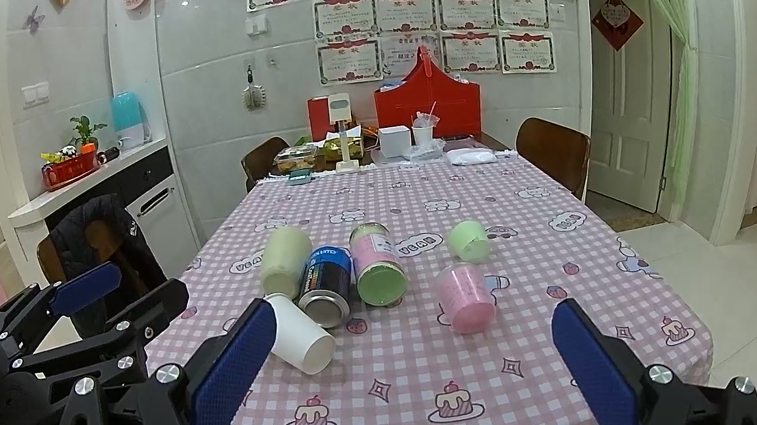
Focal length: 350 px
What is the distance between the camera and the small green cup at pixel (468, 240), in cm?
~51.3 centimetres
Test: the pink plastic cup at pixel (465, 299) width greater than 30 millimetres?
yep
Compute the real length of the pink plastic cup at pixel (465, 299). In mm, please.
~89 millimetres
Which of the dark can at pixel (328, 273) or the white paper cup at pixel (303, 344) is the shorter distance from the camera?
the white paper cup
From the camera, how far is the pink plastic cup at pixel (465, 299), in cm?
~37.8 centimetres
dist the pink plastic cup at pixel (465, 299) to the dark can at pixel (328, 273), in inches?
~6.9 inches
